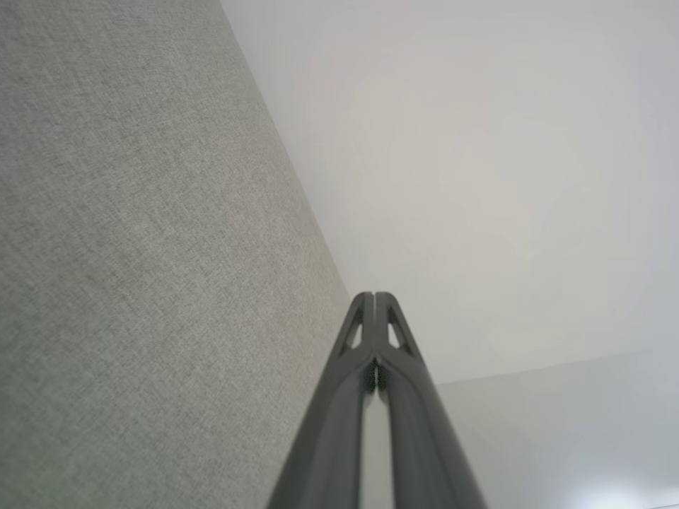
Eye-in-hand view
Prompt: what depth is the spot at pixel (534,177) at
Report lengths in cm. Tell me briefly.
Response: The distance from the camera to the spot at pixel (534,177) is 54.8 cm.

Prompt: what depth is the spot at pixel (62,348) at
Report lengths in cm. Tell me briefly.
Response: The distance from the camera to the spot at pixel (62,348) is 15.4 cm.

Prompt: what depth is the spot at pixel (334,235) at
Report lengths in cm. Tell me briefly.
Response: The distance from the camera to the spot at pixel (334,235) is 68.4 cm.

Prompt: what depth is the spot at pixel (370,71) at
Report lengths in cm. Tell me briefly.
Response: The distance from the camera to the spot at pixel (370,71) is 52.6 cm.

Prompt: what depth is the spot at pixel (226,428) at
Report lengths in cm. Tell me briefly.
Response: The distance from the camera to the spot at pixel (226,428) is 22.1 cm.

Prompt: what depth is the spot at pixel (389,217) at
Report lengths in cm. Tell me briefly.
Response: The distance from the camera to the spot at pixel (389,217) is 64.6 cm.

